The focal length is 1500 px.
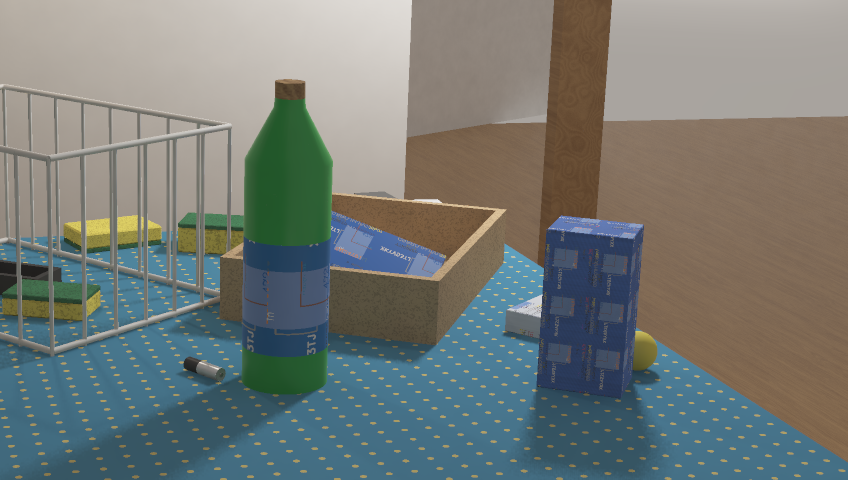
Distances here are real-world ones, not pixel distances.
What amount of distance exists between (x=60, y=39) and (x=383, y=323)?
2.988ft

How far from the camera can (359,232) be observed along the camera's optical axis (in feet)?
5.83

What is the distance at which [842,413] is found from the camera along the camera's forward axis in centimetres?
340.9

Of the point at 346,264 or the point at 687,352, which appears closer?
the point at 346,264

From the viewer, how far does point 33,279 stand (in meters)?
1.78

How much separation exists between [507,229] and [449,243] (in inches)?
116.24

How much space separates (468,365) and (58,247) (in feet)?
2.13

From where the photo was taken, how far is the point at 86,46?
2.34m

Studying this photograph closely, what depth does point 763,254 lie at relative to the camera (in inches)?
189.01

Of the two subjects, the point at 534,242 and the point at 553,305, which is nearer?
the point at 553,305

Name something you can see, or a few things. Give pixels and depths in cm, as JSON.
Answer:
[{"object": "sponge", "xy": [40, 300], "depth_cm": 171.0}, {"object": "battery", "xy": [204, 368], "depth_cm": 154.2}]

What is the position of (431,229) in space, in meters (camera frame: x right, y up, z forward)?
(0.010, 0.014, 2.042)

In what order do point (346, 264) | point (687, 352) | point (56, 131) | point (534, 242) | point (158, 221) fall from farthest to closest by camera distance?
point (534, 242), point (687, 352), point (158, 221), point (56, 131), point (346, 264)

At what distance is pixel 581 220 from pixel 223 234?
0.62 metres

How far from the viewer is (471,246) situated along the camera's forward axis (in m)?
1.82

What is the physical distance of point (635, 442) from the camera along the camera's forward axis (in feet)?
4.67

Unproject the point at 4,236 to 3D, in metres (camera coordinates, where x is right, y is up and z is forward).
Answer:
(-0.663, 0.006, 2.367)

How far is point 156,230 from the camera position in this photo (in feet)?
6.72
